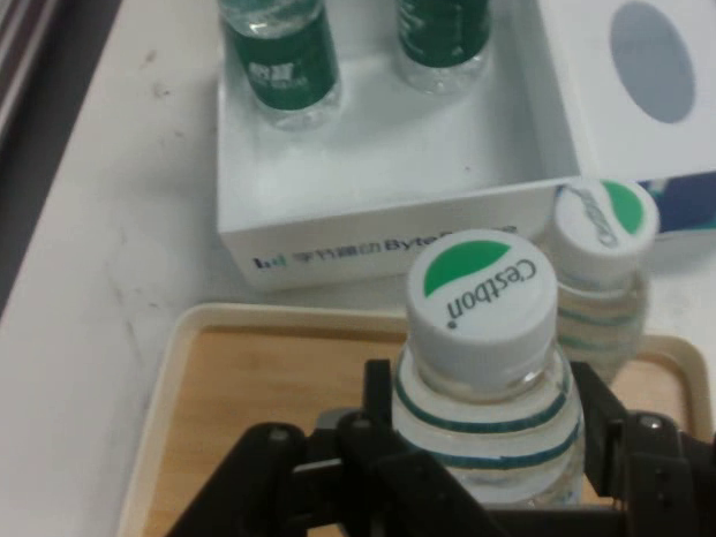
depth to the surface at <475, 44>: 44.3 cm.
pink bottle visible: No.
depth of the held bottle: 14.0 cm.
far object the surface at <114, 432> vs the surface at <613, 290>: The surface at <114, 432>.
